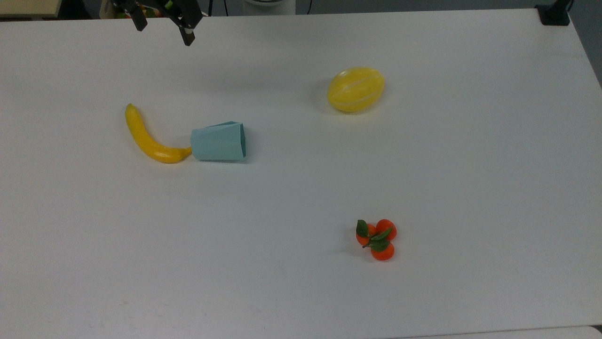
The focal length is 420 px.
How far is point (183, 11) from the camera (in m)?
0.607
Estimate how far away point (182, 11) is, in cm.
60.9
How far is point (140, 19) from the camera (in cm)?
68.9
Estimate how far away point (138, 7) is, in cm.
67.7
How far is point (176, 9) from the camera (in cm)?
63.1
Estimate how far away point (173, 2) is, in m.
0.639
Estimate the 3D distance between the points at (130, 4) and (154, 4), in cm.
5.3
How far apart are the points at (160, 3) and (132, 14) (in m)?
0.084
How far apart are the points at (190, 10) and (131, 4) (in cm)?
10.1
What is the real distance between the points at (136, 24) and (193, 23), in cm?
12.6
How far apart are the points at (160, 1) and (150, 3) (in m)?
0.014
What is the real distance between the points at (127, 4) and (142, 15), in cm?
4.8
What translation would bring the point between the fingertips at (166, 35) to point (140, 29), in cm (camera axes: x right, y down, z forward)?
-4.4, -1.0, 0.4
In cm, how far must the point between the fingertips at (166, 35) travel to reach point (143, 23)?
4.5
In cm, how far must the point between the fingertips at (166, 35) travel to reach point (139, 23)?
4.6
